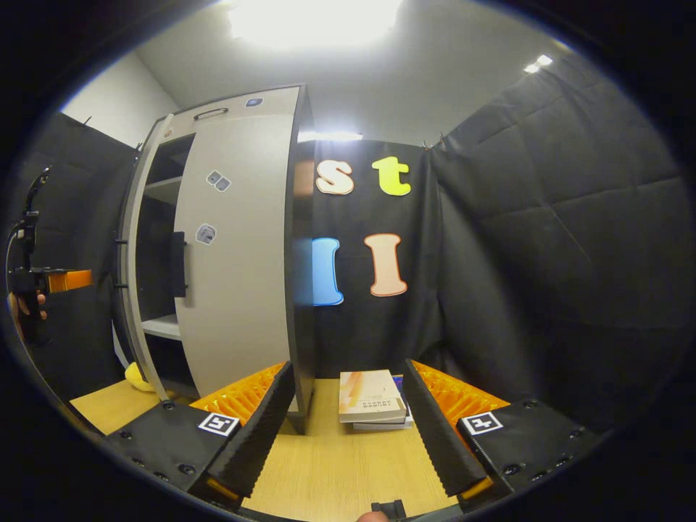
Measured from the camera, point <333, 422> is 0.512m away.
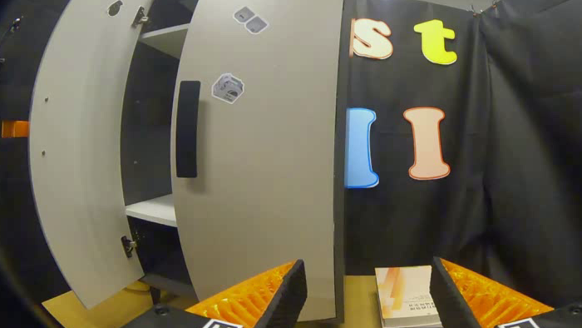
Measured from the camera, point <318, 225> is 0.418m away.
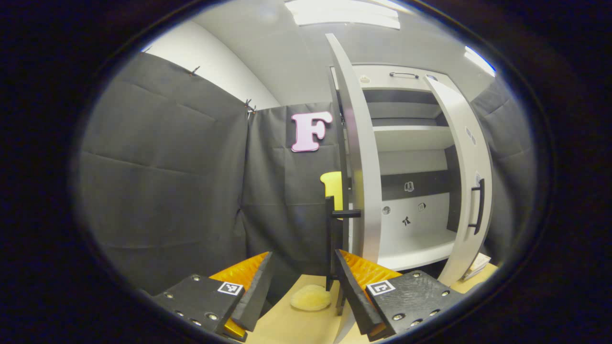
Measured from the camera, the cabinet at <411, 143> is 0.460m away.
